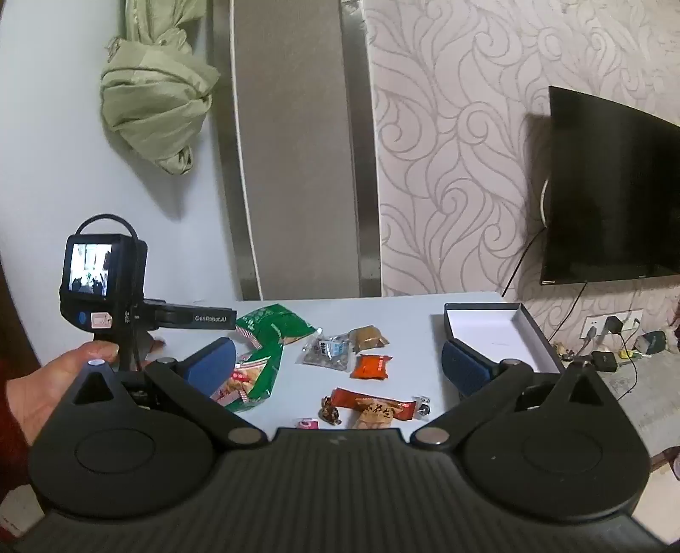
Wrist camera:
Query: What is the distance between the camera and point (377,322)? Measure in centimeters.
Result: 65.7
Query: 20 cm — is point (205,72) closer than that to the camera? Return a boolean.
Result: false
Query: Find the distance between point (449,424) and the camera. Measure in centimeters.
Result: 5.9
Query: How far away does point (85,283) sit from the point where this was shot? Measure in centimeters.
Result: 19.8
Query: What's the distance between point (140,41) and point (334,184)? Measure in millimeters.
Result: 597
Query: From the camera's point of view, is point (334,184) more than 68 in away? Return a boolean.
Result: false
